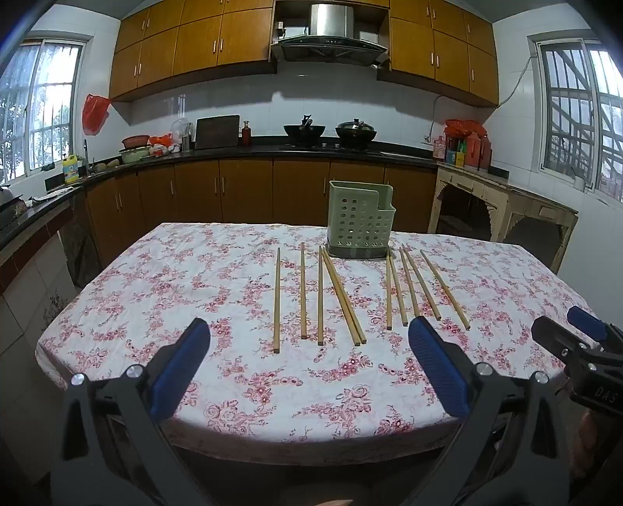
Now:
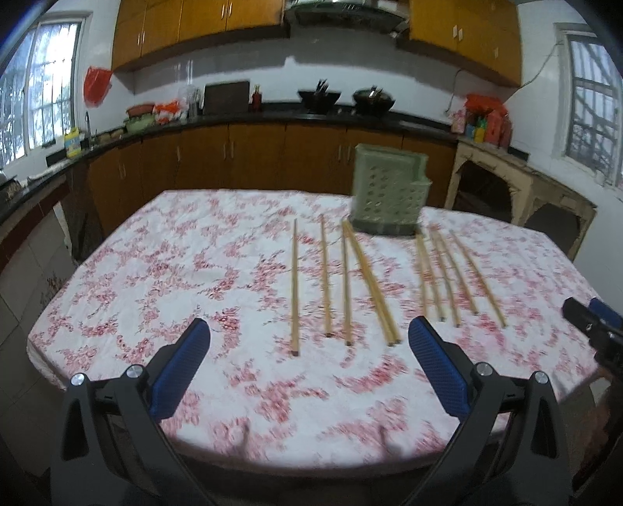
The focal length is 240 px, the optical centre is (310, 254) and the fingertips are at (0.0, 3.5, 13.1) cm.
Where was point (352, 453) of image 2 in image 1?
[322, 429]
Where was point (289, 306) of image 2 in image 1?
[272, 316]
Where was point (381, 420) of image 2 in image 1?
[348, 403]
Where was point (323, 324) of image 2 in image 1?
[299, 329]
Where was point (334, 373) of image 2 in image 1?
[308, 366]
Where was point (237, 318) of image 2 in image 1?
[229, 326]
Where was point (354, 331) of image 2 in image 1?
[326, 335]
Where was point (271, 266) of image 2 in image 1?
[257, 286]
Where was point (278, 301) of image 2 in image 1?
[263, 312]
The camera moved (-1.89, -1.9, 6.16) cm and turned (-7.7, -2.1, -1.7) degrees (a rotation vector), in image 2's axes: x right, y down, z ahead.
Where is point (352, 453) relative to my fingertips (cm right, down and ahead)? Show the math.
Match in image 1: (322, 429)
Lens distortion: too large to triangulate
Depth: about 13.9 cm
Right of the camera: about 3.3 cm
Down from the camera: about 15.9 cm
Offset = (right, down, depth) - fingertips = (3.3, 15.9, 13.9) - (0.0, 3.5, 13.1) = (3.3, 12.4, 0.8) cm
Between the fingers? no
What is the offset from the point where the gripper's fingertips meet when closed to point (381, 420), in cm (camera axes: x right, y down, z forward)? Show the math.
Match in image 1: (348, 403)
Lens distortion: too large to triangulate
Depth: about 16.3 cm
Right of the camera: about 6.0 cm
Down from the camera: about 14.3 cm
Offset = (right, down, depth) - fingertips = (6.0, 14.3, 16.3) - (0.0, 3.5, 13.1) = (6.0, 10.8, 3.2) cm
Between the fingers? no
